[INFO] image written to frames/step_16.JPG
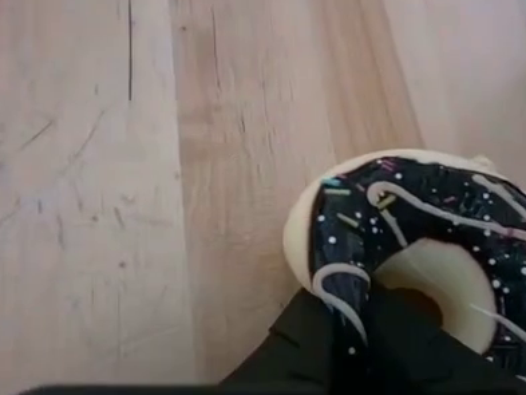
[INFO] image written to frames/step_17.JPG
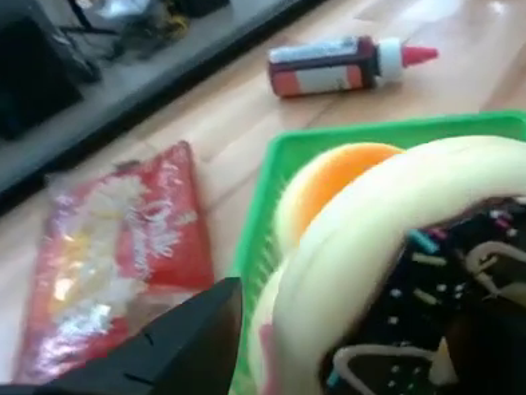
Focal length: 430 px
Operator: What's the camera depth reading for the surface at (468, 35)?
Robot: 33.3 centimetres
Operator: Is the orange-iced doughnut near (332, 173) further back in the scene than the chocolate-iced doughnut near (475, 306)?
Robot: yes
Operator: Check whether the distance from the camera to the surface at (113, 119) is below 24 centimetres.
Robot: no
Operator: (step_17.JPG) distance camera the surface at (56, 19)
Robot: 305.8 centimetres
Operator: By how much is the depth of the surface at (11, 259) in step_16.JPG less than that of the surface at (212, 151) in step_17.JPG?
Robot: 21.4 centimetres
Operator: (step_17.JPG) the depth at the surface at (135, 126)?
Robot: 36.6 centimetres
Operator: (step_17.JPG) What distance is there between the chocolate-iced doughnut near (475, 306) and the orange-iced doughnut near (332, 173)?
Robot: 8.3 centimetres
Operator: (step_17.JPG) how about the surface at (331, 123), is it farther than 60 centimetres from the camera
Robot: no
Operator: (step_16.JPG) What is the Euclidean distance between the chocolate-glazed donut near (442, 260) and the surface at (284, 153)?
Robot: 4.8 centimetres
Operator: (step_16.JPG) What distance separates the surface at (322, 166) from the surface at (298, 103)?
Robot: 1.9 centimetres
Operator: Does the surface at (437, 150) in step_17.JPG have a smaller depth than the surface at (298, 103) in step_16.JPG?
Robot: yes
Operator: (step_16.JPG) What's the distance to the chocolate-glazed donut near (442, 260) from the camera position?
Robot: 9.2 centimetres
